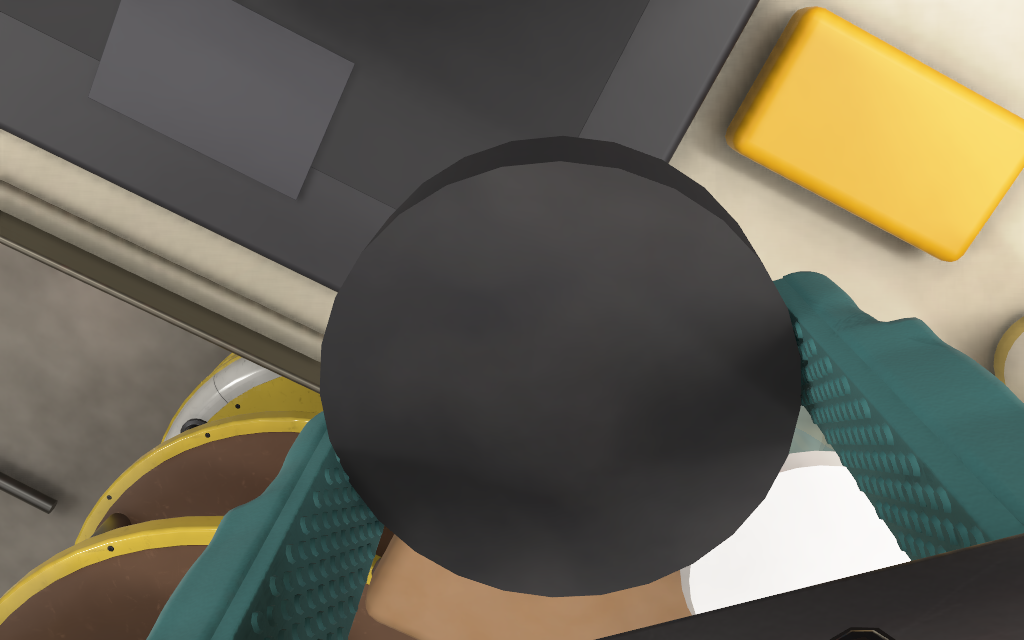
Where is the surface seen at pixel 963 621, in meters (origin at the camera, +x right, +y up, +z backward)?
(0.032, -0.021, -0.063)

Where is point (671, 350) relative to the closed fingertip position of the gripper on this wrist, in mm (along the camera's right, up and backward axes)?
(15, 11, 35)

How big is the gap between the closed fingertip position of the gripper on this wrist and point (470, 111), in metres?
0.311

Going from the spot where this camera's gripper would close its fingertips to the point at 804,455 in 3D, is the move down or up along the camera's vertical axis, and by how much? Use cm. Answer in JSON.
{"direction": "down", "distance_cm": 4.2}

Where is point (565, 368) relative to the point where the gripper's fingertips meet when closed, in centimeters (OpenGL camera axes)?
(-0.3, 0.8, 4.0)

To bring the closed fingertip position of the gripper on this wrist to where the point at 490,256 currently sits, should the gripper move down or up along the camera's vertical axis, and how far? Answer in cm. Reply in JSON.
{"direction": "up", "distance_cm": 2.6}

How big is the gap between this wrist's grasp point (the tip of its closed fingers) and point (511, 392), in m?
0.040

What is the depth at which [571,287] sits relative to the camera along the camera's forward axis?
147 mm

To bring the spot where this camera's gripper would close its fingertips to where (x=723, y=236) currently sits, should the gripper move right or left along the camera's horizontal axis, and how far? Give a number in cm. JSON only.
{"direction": "right", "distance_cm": 2.3}

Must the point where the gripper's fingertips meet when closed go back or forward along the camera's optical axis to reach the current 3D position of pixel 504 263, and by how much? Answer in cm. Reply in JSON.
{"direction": "back", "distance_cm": 3.7}

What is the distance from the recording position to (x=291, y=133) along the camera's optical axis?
0.473 meters

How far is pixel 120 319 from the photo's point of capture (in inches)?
56.17

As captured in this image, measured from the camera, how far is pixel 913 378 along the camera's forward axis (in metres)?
0.119

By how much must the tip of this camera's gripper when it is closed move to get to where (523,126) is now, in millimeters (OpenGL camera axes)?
(-6, 117, -284)

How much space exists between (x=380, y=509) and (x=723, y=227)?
0.082 metres

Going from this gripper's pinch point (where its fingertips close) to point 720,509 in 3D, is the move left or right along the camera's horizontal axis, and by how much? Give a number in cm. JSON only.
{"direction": "right", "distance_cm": 2.6}

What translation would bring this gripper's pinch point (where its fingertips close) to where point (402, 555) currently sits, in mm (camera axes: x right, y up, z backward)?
(-85, -141, -409)

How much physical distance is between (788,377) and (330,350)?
0.080 m

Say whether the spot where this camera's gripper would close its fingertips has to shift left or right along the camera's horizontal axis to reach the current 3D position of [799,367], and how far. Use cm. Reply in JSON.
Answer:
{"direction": "right", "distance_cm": 3.8}

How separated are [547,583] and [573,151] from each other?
83 millimetres
